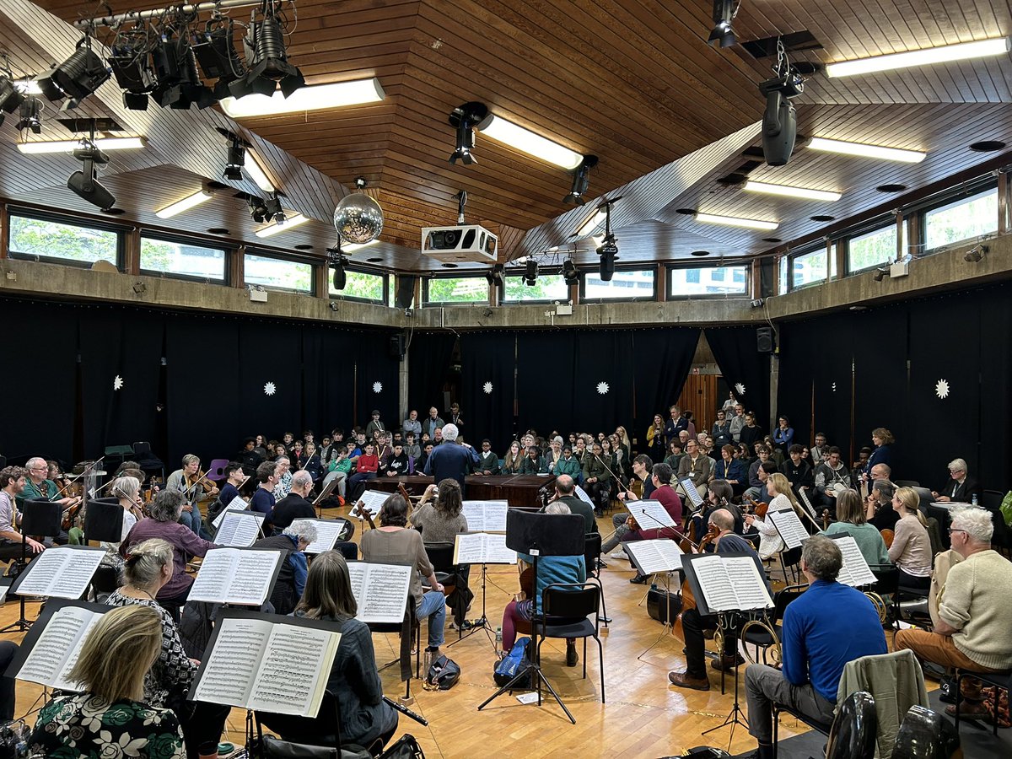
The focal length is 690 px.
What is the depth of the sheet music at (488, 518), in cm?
599.6
